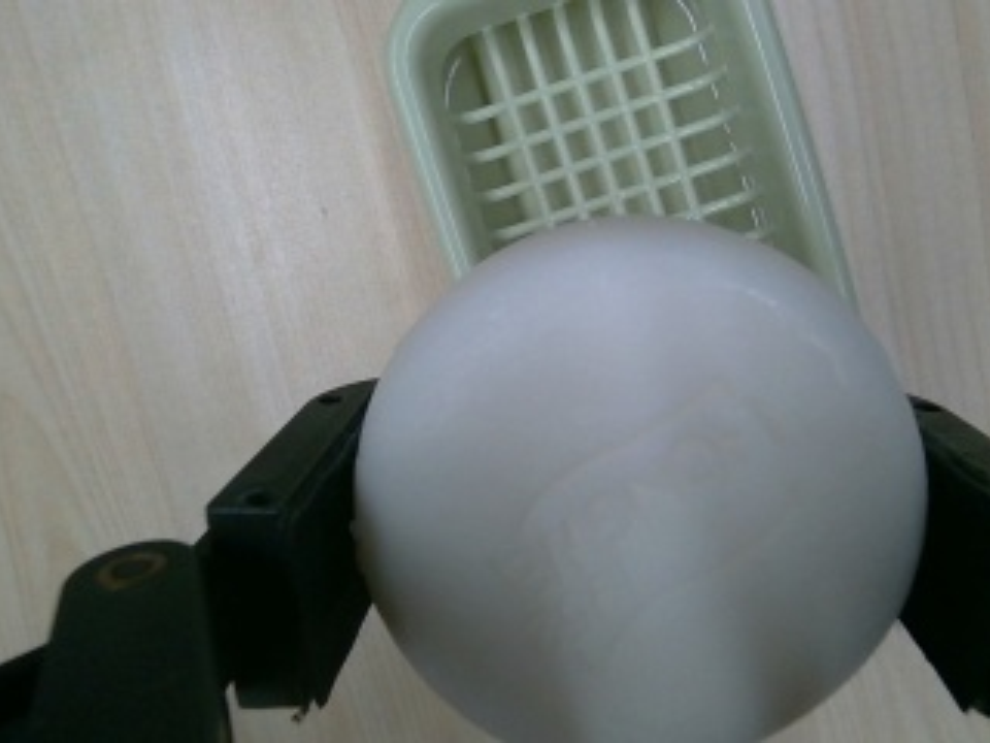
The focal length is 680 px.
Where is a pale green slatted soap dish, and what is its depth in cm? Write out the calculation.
Location: (592, 106)
Opposite edges: (416, 150), (812, 150)
Apparent span = 812 − 416 = 396 px
True span ≈ 8.7 cm
Depth = focal length × true span ÷ apparent span = 680 × 8.7 ÷ 396 = 14.9 cm
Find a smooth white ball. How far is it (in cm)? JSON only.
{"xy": [638, 503], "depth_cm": 6.5}
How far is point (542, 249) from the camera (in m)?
0.070
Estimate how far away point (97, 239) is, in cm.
18.5
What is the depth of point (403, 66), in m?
0.146
